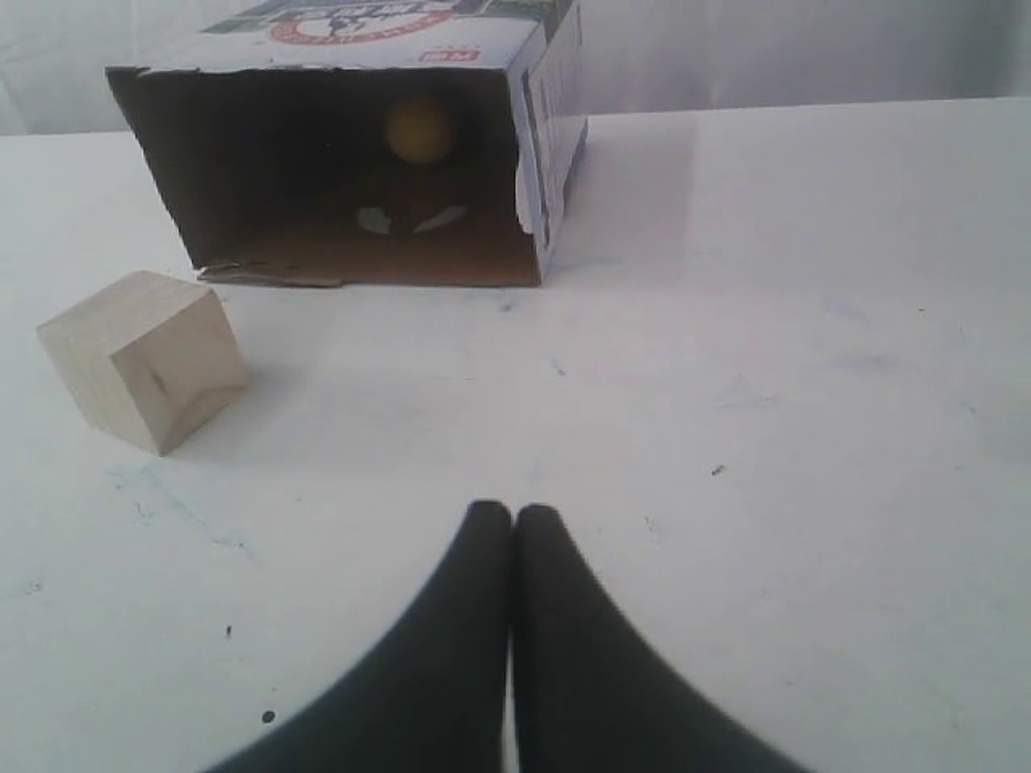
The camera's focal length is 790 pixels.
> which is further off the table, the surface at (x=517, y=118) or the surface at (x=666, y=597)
The surface at (x=517, y=118)
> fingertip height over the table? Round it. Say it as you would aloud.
Fifteen centimetres
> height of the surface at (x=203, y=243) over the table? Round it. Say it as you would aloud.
Two centimetres
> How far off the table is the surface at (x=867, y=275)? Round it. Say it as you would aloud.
Zero centimetres
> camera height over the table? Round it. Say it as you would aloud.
Twenty-five centimetres
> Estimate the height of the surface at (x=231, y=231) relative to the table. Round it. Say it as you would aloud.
Two centimetres
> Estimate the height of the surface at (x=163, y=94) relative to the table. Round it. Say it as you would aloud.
Twelve centimetres
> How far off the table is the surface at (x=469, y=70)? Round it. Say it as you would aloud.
Thirteen centimetres
